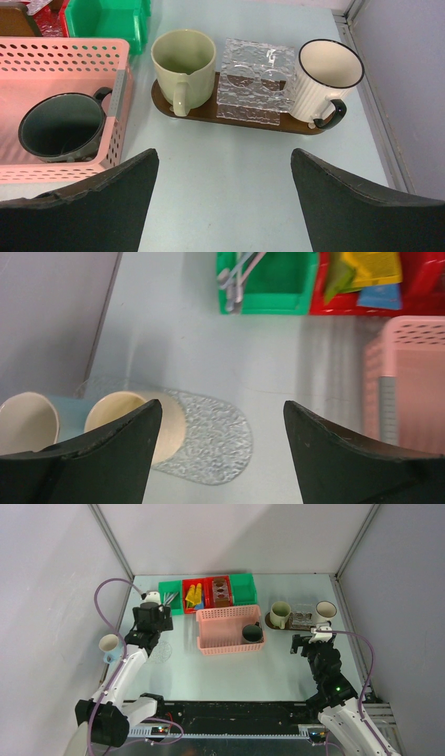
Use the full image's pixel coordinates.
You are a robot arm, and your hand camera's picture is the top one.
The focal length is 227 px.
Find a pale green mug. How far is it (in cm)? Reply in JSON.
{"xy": [184, 58], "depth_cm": 35.0}
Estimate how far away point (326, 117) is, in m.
0.319
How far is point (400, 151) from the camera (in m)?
0.414
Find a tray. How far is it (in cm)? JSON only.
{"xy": [202, 111], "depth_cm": 35.8}
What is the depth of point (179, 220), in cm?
30.3
